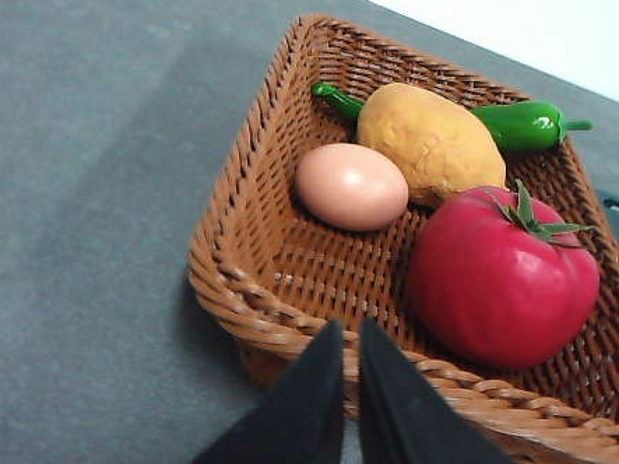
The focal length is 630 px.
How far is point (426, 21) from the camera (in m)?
0.735
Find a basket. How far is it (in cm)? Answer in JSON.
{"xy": [274, 271], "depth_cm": 28.8}
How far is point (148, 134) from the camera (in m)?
0.352
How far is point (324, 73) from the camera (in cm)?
43.0
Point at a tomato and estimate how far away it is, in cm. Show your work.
Position in the image: (500, 276)
Edges: (425, 225), (579, 330)
Size in the image = √((579 − 425)² + (330 − 225)²) = 186 px
Physical size ≈ 7.7 cm
Depth = focal length × physical size ÷ size in the image = 630 × 7.7 ÷ 186 = 26.1 cm
